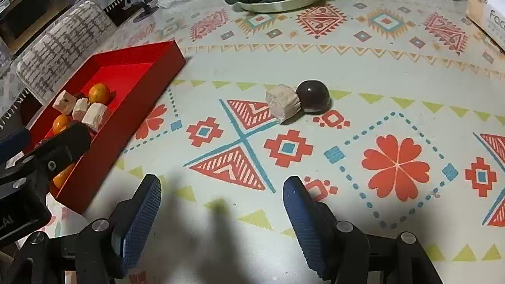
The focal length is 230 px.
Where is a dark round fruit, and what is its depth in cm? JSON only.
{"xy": [312, 93], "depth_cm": 16.7}
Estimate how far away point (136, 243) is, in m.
0.079
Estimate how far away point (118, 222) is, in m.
0.079
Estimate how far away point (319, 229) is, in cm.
7.4
